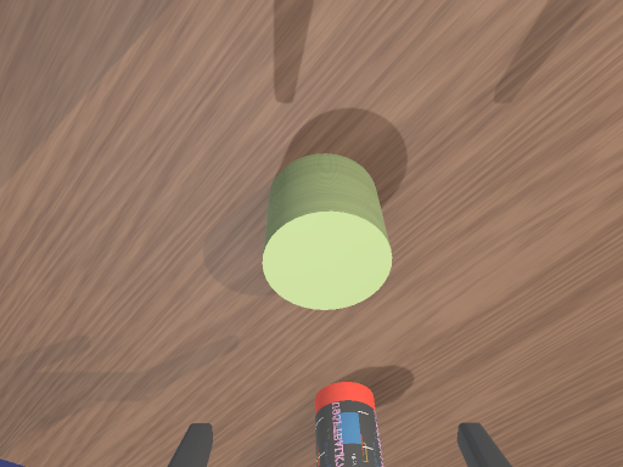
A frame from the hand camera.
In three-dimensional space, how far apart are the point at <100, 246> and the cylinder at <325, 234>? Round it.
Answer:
About 14 centimeters
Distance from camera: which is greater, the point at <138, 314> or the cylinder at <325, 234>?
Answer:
The point at <138, 314>
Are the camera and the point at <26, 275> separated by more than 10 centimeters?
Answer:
Yes
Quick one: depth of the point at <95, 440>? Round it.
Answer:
About 38 centimeters
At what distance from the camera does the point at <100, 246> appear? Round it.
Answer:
About 26 centimeters
